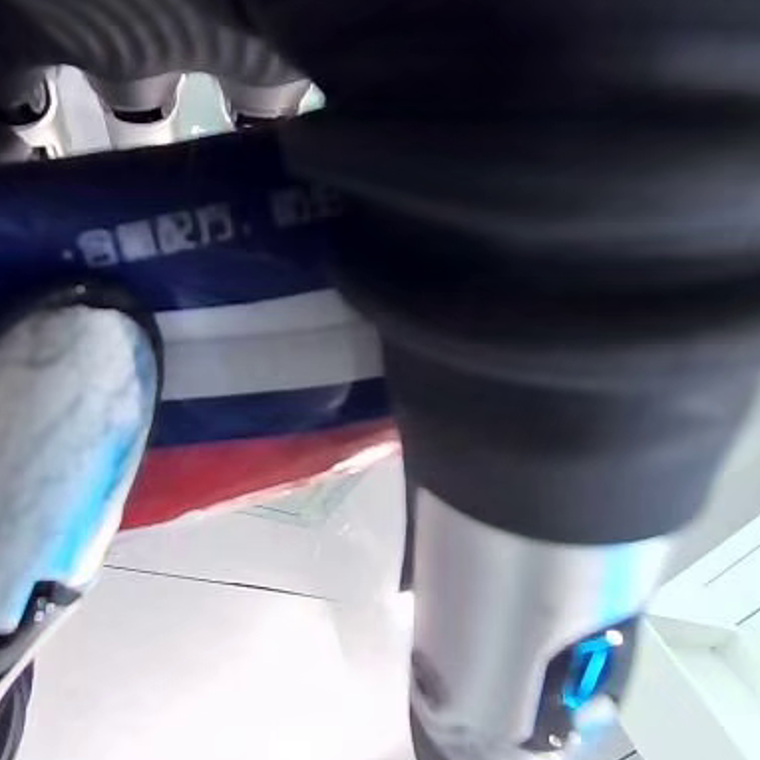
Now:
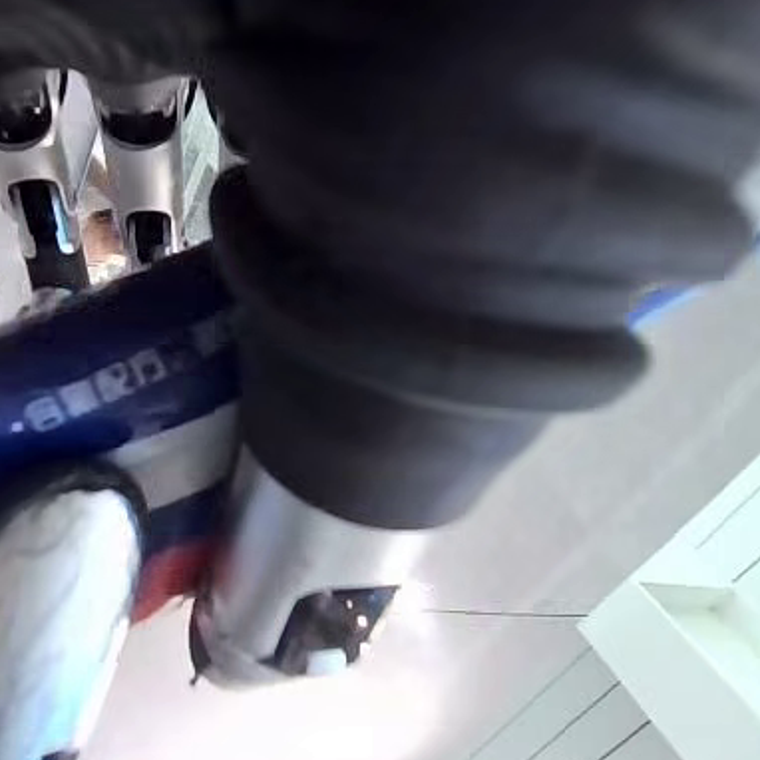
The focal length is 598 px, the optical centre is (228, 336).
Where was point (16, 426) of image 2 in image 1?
moved
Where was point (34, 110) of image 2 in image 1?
on the gripper
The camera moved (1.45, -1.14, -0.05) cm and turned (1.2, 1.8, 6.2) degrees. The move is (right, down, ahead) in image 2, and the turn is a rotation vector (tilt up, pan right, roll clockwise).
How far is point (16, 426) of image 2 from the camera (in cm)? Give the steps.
Match in image 1: it moved, so can't triangulate
Depth by eye ≈ 6.7 cm
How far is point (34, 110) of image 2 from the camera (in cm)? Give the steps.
Match in image 1: it moves with the camera, so can't triangulate
Depth by eye ≈ 13.4 cm
